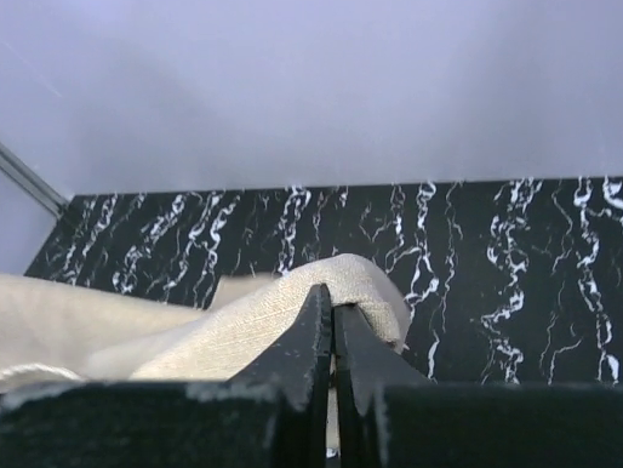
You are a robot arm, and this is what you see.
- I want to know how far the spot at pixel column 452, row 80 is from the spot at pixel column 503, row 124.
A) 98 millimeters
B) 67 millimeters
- A
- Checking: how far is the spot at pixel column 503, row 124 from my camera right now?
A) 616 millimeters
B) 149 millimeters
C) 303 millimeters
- A
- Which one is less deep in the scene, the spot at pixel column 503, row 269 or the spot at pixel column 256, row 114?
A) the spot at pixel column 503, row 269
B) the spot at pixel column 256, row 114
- A
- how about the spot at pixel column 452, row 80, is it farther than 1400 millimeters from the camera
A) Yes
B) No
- B
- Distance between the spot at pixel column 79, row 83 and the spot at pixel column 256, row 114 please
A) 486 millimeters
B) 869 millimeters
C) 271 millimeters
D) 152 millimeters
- C
